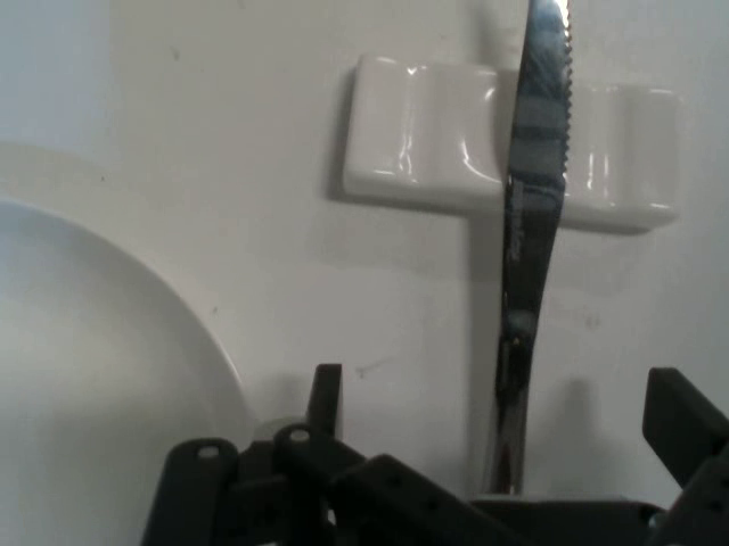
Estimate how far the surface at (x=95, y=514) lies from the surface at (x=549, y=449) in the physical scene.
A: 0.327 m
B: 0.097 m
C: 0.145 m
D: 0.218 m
C

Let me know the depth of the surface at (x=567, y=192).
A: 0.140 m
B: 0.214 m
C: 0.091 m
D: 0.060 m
B

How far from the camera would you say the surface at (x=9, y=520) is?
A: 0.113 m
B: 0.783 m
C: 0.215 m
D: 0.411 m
C

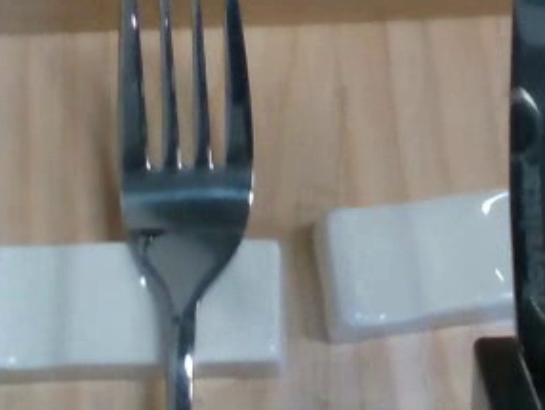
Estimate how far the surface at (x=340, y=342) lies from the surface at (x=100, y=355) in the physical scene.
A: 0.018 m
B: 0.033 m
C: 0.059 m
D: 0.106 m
C

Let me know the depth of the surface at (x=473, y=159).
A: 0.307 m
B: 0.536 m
A

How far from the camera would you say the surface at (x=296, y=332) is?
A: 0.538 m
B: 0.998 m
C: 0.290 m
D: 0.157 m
C

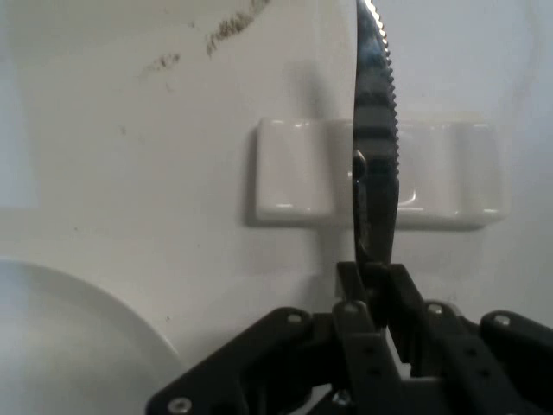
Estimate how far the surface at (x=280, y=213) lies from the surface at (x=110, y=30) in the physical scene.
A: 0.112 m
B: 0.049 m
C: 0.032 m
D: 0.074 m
A

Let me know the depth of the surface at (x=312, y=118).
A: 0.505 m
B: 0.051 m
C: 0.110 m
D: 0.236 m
D

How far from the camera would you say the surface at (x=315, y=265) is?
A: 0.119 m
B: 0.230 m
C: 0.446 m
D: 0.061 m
B

